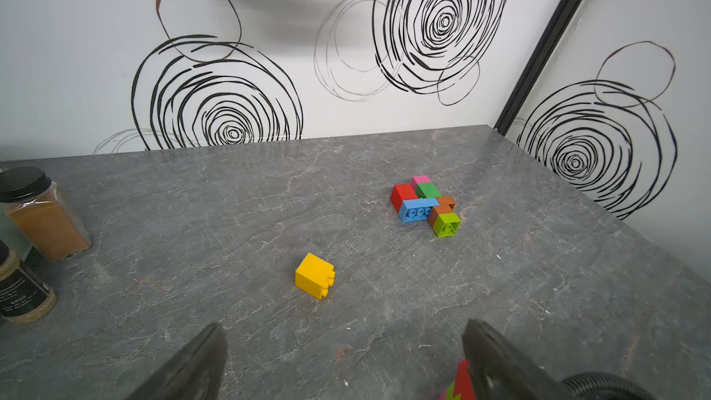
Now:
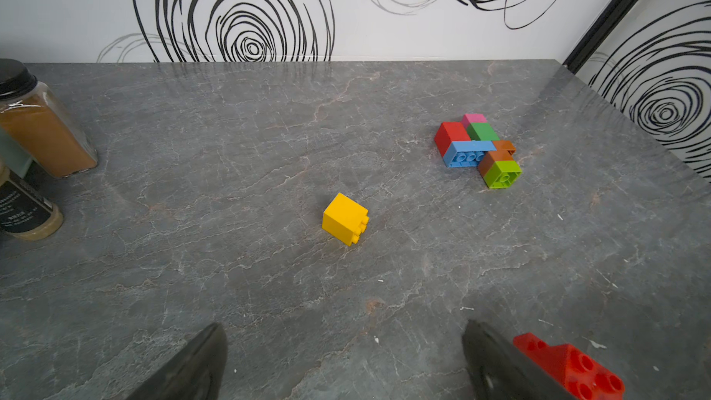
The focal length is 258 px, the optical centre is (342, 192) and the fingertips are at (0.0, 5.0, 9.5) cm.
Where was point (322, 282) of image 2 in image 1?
[297, 335]
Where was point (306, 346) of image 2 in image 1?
[282, 397]
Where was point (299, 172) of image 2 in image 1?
[275, 237]
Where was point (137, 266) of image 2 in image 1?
[126, 337]
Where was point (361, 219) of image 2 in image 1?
[328, 274]
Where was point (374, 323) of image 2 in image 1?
[344, 368]
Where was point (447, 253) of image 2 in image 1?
[405, 298]
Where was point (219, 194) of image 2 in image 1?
[203, 264]
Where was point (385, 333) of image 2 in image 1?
[354, 376]
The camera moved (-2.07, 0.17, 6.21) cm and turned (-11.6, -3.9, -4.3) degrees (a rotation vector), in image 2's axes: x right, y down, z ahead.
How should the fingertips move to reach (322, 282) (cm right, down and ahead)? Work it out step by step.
In image 1: (297, 335)
Lens distortion: small, but non-square pixels can throw off triangulation
Depth ~ 26.4 cm
Right of the camera ~ -2.0 cm
Down from the camera ~ 8.6 cm
From the fingertips = (right, down, depth) - fingertips = (-2.0, 8.6, 26.4) - (0.0, 5.0, 9.5) = (-2.0, 3.6, 16.9) cm
Between the fingers? no
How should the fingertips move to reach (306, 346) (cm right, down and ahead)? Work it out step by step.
In image 1: (282, 397)
Lens distortion: small, but non-square pixels can throw off triangulation
Depth ~ 23.0 cm
Right of the camera ~ -3.2 cm
Down from the camera ~ 12.9 cm
From the fingertips = (right, down, depth) - fingertips = (-3.2, 12.9, 23.0) - (0.0, 5.0, 9.5) = (-3.2, 7.9, 13.5) cm
Between the fingers? no
